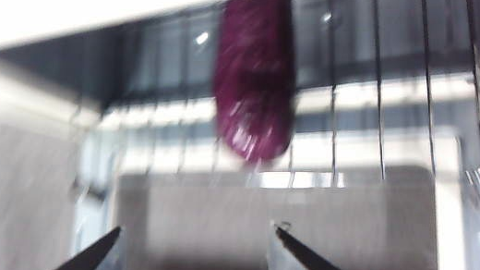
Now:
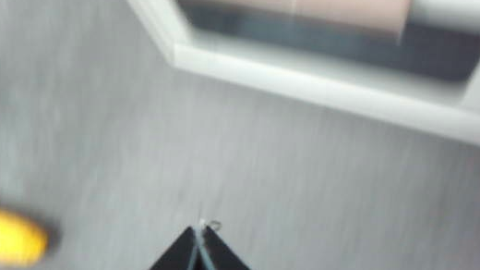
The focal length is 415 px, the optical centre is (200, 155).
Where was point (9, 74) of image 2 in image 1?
out of view
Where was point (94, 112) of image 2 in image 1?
[37, 222]
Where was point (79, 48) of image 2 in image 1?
[0, 153]
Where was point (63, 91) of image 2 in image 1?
out of view
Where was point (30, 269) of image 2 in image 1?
out of view
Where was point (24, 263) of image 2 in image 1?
out of view
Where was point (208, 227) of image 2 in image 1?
on the gripper
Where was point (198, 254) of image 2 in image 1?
on the gripper
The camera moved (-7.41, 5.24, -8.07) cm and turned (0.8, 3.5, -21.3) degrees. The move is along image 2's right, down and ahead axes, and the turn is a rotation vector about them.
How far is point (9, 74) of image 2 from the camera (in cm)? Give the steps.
Same point in image 1: out of view, so can't triangulate
Depth by eye ~ 52.3 cm
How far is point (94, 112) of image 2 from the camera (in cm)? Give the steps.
Same point in image 1: (37, 222)
Lens distortion: small
With the camera's turn undone = (37, 222) rotated by (-0.8, -3.5, 21.3) degrees = (-8, 159)
Disparity in x = -8 - 94 = -102 px
Pixels from centre = -8 - 200 = -208 px
Depth = (focal length * move right - pixels from centre * move ahead) / disparity = (415 * (-7.41) - (-208) * (-8.07)) / (-102) = (-3075.15 - 1678.56) / (-102) = -4753.71 / (-102) = 46.6 cm
